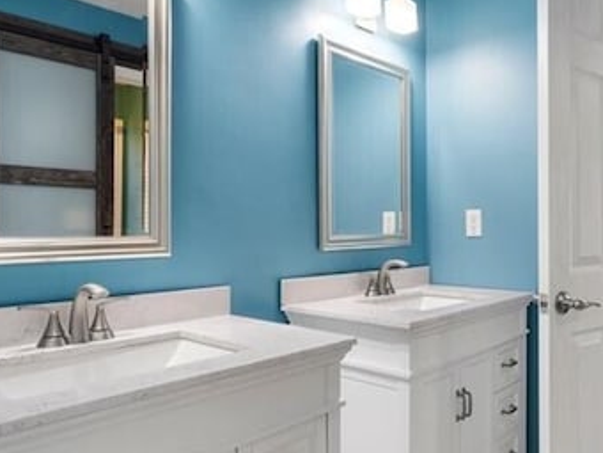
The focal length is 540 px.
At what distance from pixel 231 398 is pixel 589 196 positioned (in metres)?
1.15

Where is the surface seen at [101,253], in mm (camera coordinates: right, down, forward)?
(-517, 70, 1544)

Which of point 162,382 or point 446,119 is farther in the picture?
point 446,119

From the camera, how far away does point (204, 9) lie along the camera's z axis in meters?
1.76

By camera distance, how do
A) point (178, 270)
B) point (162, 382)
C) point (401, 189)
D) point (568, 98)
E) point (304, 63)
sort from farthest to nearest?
1. point (401, 189)
2. point (304, 63)
3. point (178, 270)
4. point (568, 98)
5. point (162, 382)

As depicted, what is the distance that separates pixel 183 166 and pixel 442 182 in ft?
4.24

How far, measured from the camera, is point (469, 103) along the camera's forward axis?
7.87 ft

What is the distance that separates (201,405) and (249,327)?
0.45 meters

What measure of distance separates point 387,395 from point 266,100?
1074 mm

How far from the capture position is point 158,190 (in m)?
1.64

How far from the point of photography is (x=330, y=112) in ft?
6.93

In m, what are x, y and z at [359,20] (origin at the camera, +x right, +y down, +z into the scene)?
(0.25, -0.85, 2.20)

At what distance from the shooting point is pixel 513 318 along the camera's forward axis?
208cm

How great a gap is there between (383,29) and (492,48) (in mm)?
495

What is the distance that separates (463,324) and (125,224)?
44.0 inches

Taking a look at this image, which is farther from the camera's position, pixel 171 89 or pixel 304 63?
pixel 304 63

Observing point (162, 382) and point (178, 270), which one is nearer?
point (162, 382)

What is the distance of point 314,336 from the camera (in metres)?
1.35

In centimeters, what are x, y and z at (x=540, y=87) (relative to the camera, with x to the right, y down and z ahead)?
(67, -39, 141)

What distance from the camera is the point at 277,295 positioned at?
1950 millimetres

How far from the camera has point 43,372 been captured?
1.32 m

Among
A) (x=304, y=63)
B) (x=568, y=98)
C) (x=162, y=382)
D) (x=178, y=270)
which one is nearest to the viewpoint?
(x=162, y=382)

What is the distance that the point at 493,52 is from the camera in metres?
2.29
